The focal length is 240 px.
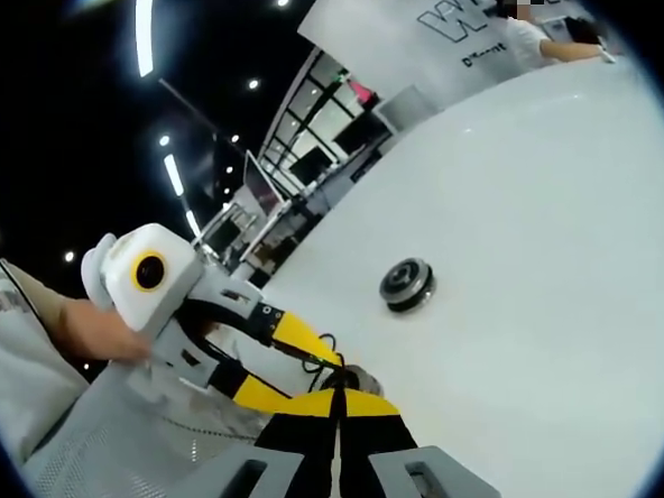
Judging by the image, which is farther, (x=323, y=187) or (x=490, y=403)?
(x=323, y=187)

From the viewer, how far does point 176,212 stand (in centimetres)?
366.5

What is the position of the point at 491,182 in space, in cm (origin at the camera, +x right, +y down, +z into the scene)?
(17.1, -7.7, 20.7)

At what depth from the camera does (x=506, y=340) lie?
91 millimetres

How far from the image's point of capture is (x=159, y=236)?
0.425 ft

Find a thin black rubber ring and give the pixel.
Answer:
[330,337]

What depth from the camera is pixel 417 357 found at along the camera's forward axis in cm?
12.8

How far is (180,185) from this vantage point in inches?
116.59

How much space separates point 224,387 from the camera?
11.4 cm

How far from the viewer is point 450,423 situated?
0.079 meters

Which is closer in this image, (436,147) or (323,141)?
(436,147)

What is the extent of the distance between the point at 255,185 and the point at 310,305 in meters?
0.750

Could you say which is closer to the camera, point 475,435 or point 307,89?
point 475,435

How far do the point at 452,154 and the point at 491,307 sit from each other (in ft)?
1.131

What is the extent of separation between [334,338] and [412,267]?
0.320 ft

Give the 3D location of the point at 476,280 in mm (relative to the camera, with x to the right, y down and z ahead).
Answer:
(97, 19, 138)

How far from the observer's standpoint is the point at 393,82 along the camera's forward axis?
1.891 meters

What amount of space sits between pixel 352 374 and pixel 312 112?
4172 millimetres
